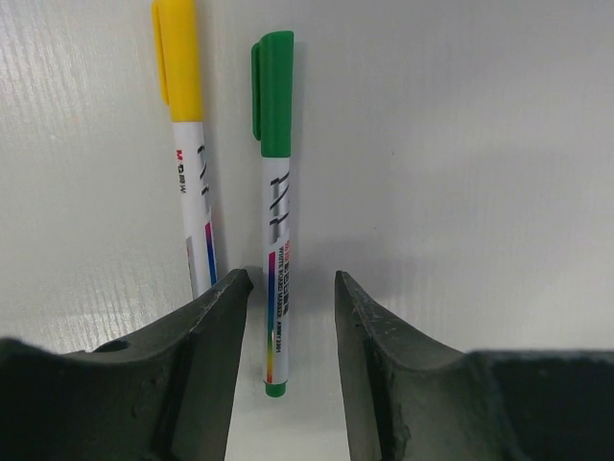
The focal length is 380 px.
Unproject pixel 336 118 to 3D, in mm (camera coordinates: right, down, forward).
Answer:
(11, -43, 141)

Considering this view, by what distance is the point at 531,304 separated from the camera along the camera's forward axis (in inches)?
6.72

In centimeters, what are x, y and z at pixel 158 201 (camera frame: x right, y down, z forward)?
(-5.5, -1.2, 14.1)

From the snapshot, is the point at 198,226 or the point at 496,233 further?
the point at 496,233

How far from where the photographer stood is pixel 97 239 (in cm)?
14.1

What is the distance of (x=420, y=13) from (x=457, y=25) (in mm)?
15

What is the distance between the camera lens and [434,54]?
0.14 metres

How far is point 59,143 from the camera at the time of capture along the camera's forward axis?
132 millimetres

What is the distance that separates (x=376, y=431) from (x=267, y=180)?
94 millimetres

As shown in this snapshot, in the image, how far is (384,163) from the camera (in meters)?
0.15

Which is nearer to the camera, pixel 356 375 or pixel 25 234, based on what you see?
pixel 356 375

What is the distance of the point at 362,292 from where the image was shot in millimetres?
116

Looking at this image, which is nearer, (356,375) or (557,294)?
(356,375)

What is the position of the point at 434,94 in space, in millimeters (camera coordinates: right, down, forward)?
(49, -53, 143)

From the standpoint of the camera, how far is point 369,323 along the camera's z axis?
9.1 cm

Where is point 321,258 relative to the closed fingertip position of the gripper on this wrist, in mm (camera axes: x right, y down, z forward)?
(5, -8, 4)

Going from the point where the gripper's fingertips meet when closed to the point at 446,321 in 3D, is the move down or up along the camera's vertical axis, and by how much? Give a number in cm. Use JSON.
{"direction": "down", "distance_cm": 2.1}

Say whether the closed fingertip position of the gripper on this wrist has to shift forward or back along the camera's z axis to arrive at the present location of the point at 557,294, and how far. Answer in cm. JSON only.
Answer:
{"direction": "forward", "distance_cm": 2.2}

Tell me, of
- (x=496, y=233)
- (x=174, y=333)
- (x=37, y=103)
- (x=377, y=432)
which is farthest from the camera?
(x=496, y=233)

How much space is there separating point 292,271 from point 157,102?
0.264ft

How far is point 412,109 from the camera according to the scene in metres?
0.14

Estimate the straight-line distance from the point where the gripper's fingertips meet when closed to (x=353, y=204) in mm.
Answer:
35

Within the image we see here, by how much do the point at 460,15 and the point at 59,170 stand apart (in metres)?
0.16

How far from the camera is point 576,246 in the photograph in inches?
6.54

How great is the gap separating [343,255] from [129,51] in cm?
10.8

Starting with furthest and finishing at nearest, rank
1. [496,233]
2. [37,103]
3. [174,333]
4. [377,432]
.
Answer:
[496,233], [37,103], [174,333], [377,432]

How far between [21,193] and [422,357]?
14.6 cm
